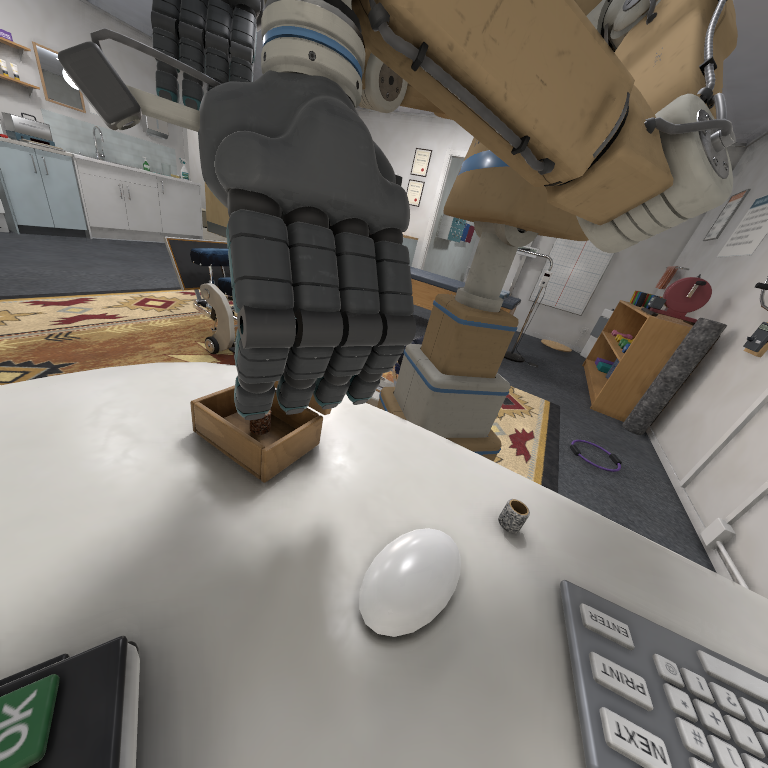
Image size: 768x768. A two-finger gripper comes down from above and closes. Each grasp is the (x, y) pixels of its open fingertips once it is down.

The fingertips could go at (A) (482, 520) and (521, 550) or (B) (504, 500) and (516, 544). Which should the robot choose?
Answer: B

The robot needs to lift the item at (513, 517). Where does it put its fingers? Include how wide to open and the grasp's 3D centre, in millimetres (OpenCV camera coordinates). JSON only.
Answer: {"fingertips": [[490, 506], [531, 536]], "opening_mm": 44, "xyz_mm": [127, 138, 303]}

